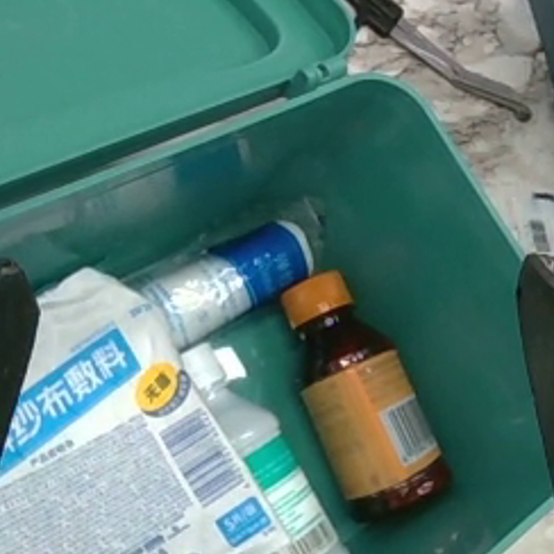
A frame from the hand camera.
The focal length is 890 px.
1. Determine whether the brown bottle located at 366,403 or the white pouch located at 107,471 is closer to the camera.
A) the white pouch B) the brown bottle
A
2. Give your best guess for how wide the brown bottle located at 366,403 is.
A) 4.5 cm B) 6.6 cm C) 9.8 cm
A
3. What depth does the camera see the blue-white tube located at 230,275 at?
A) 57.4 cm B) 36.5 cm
B
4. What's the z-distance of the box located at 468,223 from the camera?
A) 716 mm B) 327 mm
B
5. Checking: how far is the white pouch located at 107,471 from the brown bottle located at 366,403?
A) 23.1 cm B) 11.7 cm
B
